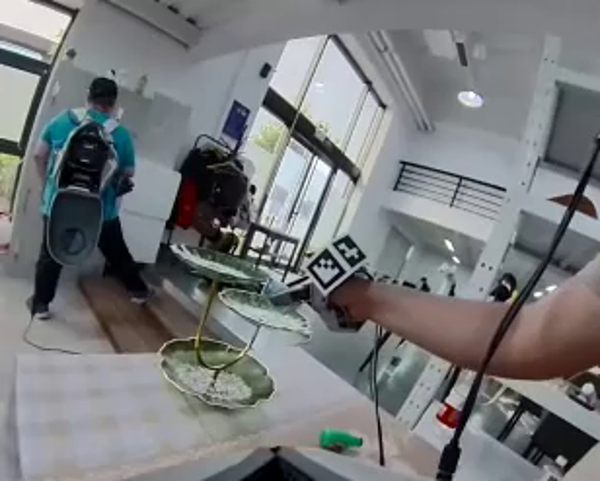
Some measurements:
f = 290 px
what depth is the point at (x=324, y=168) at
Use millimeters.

5852 mm

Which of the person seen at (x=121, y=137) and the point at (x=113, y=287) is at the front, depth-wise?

The person seen at (x=121, y=137)

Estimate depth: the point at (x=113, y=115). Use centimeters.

235.5 cm

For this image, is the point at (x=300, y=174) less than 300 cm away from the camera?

No

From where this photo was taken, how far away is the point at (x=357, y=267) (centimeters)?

48.1 cm

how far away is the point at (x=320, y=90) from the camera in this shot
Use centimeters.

517.5 cm

